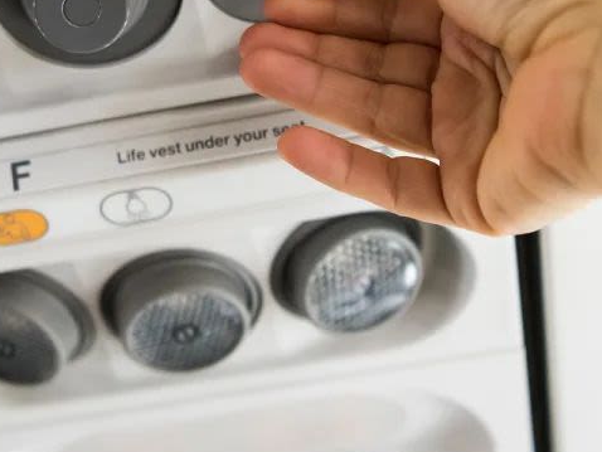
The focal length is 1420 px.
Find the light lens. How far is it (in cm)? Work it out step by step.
Pixel: (354, 272)
Endpoints: (287, 293), (421, 252)
Apparent size = √((421 - 287)² + (293 - 252)²) = 140 px
Real size ≈ 4.3 cm
Distance = focal length × real size / apparent size = 1420 × 4.3 / 140 = 43.6 cm
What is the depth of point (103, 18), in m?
0.368
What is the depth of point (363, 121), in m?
0.391
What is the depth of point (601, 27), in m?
0.336
